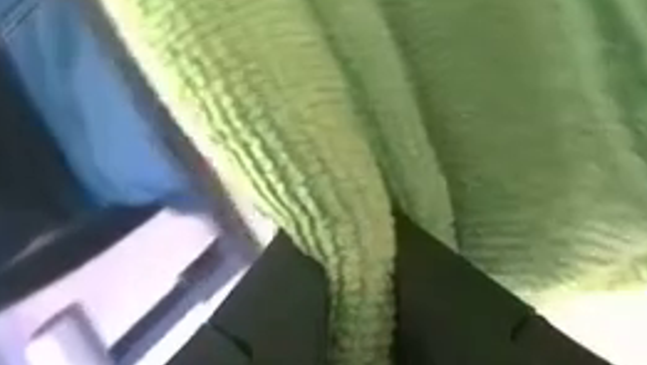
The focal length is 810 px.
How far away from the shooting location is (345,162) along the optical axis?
9.6cm

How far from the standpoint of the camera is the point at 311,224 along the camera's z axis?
93 mm

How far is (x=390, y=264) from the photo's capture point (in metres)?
0.095

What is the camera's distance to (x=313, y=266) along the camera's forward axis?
0.297 ft

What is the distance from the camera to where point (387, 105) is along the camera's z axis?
4.16 inches

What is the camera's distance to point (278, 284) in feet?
0.279

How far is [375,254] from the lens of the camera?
0.094m

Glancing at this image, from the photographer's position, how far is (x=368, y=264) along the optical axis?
3.68 inches

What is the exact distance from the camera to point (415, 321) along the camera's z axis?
3.40 inches
